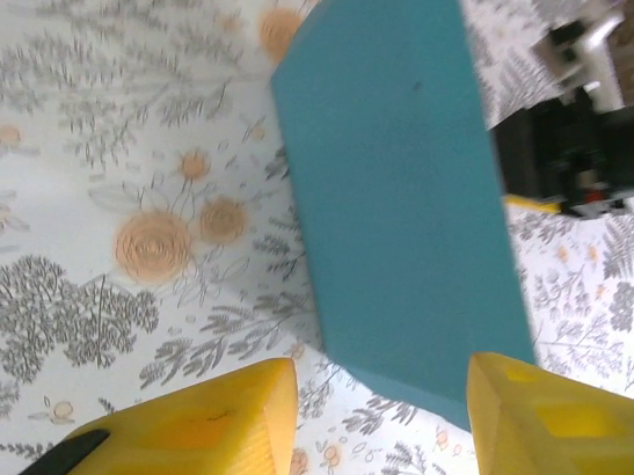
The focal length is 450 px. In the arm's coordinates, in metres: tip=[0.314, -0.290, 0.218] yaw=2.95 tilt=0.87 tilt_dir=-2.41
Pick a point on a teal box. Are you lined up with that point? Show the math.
Teal box: pixel (390, 151)
Spot straight below the gripper: (174, 335)
Gap right in the image ≈ 0.057 m
Gap up in the image ≈ 0.081 m
Image right, in the arm's axes = (cos(yaw), sin(yaw)) = (cos(2.95), sin(2.95)) = (-0.982, 0.190)
Image up, in the arm's axes = (-sin(yaw), cos(yaw)) = (-0.190, -0.982)
Move = gap right * image right + gap up * image up = 0.057 * (-0.982, 0.190) + 0.081 * (-0.190, -0.982) = (-0.071, -0.069) m
Target = tip + move = (0.314, -0.290) + (-0.071, -0.069) = (0.243, -0.359) m
Distance to move = sqrt((-0.071)^2 + (-0.069)^2) = 0.099 m
Lined up (within 0.02 m)? 0.099 >= 0.02, so no
